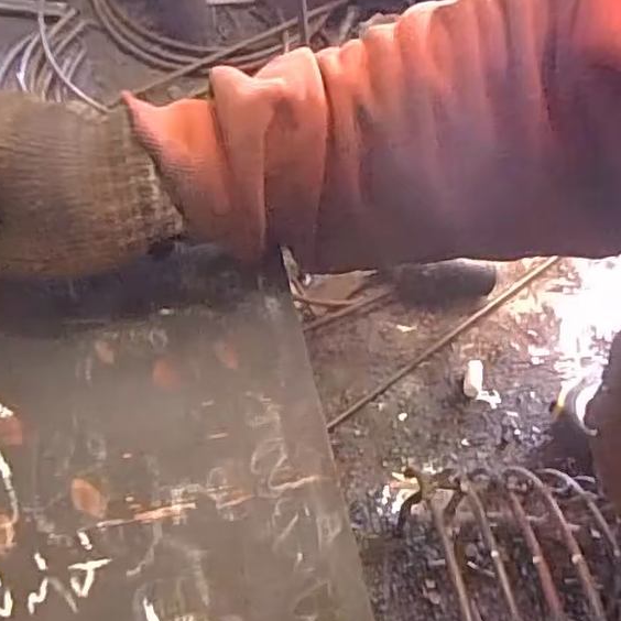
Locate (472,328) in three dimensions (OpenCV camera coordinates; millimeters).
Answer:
(119, 18, 512)

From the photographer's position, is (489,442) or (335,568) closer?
(335,568)

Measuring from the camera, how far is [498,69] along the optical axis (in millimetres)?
339

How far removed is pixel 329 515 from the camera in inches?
13.29

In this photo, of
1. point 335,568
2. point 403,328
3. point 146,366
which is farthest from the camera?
point 403,328

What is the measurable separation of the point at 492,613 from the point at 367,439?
138 mm

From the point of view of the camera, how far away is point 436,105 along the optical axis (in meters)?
0.35

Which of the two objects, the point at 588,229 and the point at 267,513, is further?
the point at 588,229

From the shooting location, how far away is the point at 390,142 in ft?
1.17

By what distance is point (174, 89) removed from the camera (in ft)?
2.09

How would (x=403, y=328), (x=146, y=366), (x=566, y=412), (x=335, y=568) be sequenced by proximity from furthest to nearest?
(x=403, y=328) > (x=566, y=412) > (x=146, y=366) > (x=335, y=568)

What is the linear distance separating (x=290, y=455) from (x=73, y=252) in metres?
0.15

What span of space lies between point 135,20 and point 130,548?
1.713 feet

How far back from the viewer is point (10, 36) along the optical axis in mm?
657

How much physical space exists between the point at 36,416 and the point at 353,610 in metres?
0.19

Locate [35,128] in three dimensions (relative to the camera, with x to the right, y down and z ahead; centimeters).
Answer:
(-12.3, -7.8, 32.2)

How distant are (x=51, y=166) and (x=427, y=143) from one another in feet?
0.58

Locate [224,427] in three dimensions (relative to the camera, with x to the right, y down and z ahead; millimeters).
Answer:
(-46, 65, 360)

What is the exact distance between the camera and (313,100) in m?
0.34

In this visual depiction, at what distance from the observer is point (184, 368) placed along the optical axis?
37.8 cm

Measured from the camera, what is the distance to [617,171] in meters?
0.35

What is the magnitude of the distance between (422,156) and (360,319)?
0.18m

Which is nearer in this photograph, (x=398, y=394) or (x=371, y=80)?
(x=371, y=80)
